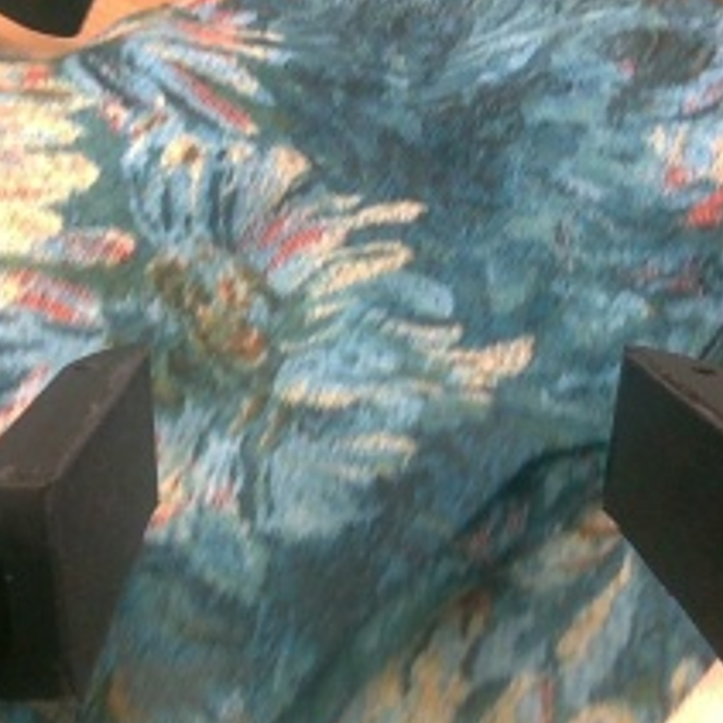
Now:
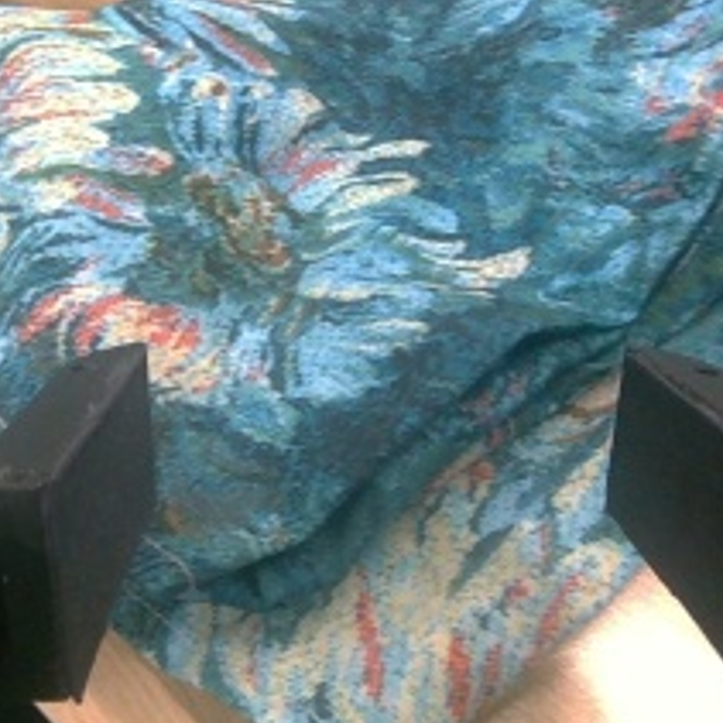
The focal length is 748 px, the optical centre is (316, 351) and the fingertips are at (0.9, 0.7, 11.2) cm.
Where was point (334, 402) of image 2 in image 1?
[309, 540]
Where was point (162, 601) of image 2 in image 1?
out of view
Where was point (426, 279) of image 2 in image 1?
[416, 376]
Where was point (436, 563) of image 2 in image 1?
[423, 719]
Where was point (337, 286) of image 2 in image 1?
[316, 388]
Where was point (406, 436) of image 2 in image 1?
[389, 588]
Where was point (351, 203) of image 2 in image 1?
[336, 282]
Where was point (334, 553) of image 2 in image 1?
out of view
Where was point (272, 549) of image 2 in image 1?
out of view
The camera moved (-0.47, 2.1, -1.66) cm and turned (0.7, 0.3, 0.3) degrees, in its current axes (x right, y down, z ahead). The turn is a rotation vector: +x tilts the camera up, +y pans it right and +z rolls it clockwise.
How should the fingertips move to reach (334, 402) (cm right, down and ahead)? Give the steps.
Match in image 1: (309, 540)
Lens distortion: small
With the camera's turn undone = (309, 540) rotated by (-0.7, -0.3, -0.3) degrees = (306, 550)
Disparity in y = 550 − 402 = 148 px
Pixels from centre = 550 − 351 = 199 px
Depth = (focal length × move down − pixels from centre × move ahead) ÷ disparity = (748 × 2.1 − 199 × (-1.66)) ÷ 148 = (1570.8 − (-330.34)) ÷ 148 = 1901.14 ÷ 148 = 12.8 cm
Right of the camera = (x − centre x) × depth ÷ focal length = (334 − 316) × 12.8 ÷ 748 = 0.3 cm
Down from the camera = (y − centre y) × depth ÷ focal length = (402 − 351) × 12.8 ÷ 748 = 0.9 cm
Offset = (right, down, depth) − fingertips = (0.3, 0.9, 12.8) − (0.9, 0.7, 11.2) = (-0.6, 0.2, 1.6) cm
Is that point where the fingertips would close? maybe
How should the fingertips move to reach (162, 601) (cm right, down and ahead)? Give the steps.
Match in image 1: out of view, so can't triangulate
Depth ≈ 12.2 cm
Right of the camera = (x − centre x) × depth ÷ focal length = (162 − 316) × 12.2 ÷ 748 = -2.5 cm
Down from the camera = (y − centre y) × depth ÷ focal length = (601 − 351) × 12.2 ÷ 748 = 4.1 cm
Offset = (right, down, depth) − fingertips = (-2.5, 4.1, 12.2) − (0.9, 0.7, 11.2) = (-3.4, 3.4, 1.0) cm
Is that point where the fingertips would close? no
